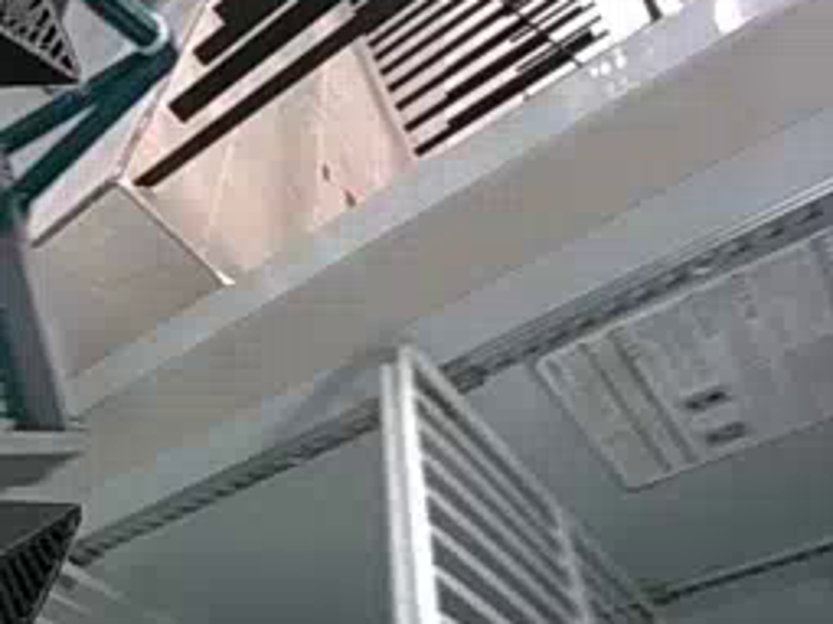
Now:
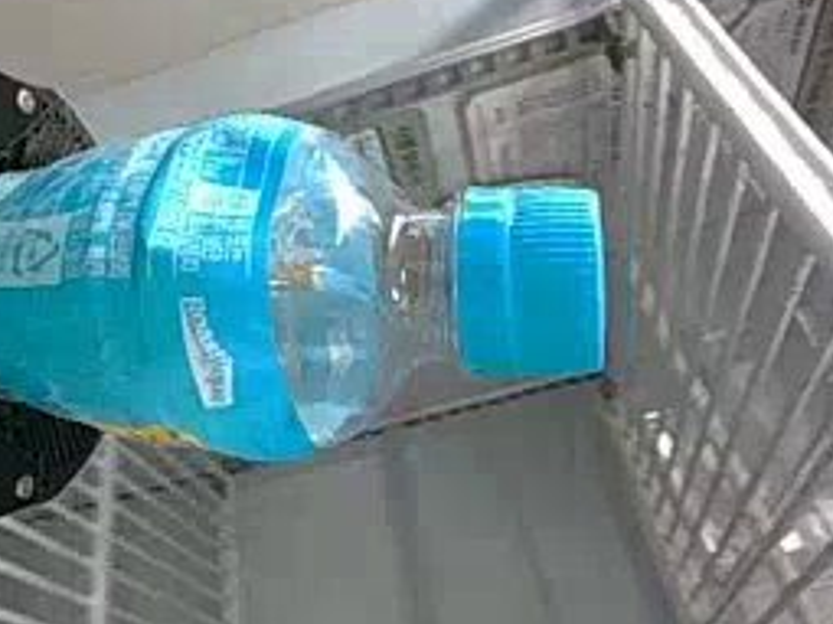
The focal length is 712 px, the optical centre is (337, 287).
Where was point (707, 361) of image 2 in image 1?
out of view
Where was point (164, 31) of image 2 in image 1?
[633, 177]
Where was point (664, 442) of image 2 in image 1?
out of view
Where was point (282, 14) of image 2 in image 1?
[745, 139]
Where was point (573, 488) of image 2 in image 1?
out of view
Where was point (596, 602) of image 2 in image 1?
out of view
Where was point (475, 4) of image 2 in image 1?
out of view
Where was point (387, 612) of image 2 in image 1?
out of view
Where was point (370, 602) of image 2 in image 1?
out of view
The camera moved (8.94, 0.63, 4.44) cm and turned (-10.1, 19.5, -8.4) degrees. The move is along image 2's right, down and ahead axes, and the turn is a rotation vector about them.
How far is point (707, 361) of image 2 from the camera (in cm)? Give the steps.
Match in image 1: out of view, so can't triangulate
Depth ≈ 28.5 cm
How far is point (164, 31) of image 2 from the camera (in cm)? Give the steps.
Match in image 1: (633, 177)
Lens distortion: small
With the camera's turn undone = (633, 177) rotated by (10.1, -19.5, 8.4) degrees = (402, 83)
Disparity in x = 402 − 164 = 238 px
Pixels from centre = 402 − 337 = 65 px
Depth = (focal length × move right − pixels from centre × move ahead) ÷ disparity = (712 × 8.94 − 65 × 4.44) ÷ 238 = (6365.28 − 288.6) ÷ 238 = 6076.68 ÷ 238 = 25.5 cm
